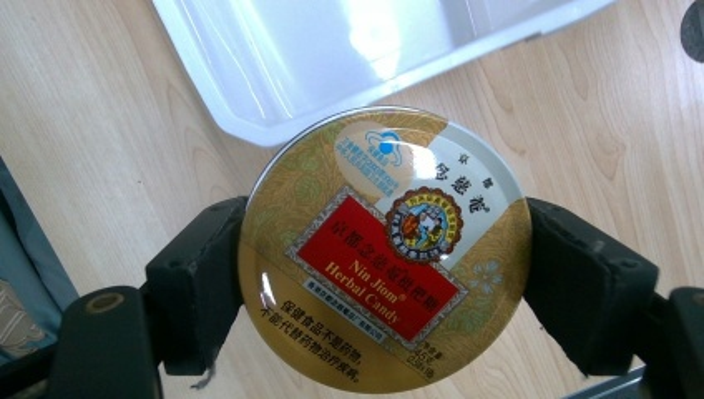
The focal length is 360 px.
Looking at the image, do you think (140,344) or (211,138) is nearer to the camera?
(140,344)

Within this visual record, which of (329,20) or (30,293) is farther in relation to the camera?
(30,293)

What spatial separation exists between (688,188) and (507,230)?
1.026 feet

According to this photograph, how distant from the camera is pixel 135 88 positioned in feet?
0.808

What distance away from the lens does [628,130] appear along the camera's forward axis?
277mm

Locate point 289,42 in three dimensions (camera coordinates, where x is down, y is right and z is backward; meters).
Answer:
(-0.108, -0.042, -0.248)

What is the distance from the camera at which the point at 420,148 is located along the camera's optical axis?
0.078 metres

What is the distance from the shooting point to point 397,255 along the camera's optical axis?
8.1 cm

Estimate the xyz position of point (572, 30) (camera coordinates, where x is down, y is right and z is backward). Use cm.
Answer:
(-12.3, 16.1, -26.2)

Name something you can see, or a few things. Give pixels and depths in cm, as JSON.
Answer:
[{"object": "round gold candy tin", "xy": [382, 250], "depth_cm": 8.0}]

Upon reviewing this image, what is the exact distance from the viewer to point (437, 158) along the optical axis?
78 mm

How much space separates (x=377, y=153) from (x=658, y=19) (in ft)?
1.034

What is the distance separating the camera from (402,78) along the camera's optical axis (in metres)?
0.132

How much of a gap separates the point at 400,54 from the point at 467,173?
0.200 meters

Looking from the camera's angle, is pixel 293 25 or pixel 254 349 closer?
pixel 293 25

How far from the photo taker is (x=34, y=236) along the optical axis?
311 millimetres

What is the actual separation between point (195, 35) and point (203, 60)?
1.3 centimetres

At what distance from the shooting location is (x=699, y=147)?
284 mm
